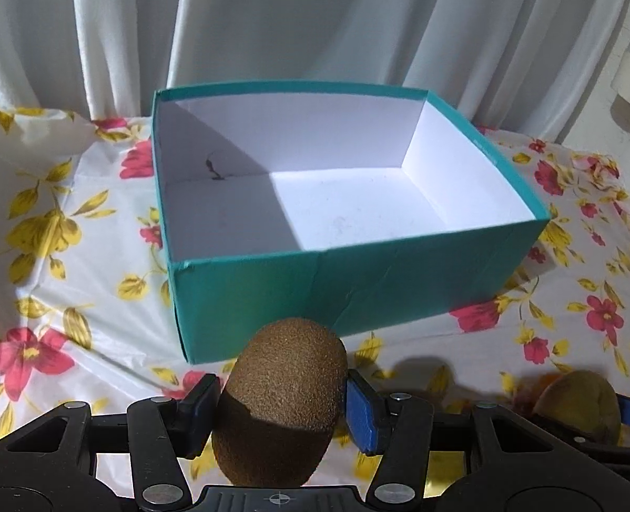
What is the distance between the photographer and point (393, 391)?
273 mm

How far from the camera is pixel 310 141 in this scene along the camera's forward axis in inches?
15.70

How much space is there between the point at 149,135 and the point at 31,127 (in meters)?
0.144

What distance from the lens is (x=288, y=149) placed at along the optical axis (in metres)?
0.398

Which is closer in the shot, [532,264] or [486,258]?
[486,258]

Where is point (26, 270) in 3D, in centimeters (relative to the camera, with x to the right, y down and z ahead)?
(-25.0, 0.8, 27.6)

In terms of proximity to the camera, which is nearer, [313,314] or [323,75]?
[313,314]

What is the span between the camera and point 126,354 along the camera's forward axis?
25.0 cm

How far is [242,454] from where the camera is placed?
0.111m

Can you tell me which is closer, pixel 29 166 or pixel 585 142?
pixel 29 166

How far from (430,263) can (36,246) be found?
332 millimetres

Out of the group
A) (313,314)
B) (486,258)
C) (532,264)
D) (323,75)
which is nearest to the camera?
(313,314)

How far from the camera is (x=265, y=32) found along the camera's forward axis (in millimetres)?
427

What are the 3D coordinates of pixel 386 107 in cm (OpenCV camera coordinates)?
(7.7, -15.8, 39.3)

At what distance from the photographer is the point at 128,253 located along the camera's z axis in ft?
1.020

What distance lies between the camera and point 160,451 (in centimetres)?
7.0

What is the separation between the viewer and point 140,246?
0.317 m

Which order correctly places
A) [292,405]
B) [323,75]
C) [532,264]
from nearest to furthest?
[292,405]
[532,264]
[323,75]

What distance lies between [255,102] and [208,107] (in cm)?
4.4

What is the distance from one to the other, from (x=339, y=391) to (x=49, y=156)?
38.7 cm

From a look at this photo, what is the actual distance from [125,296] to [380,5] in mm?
461

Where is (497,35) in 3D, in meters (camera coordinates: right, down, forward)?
(0.284, -0.337, 0.484)

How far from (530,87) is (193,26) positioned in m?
0.597
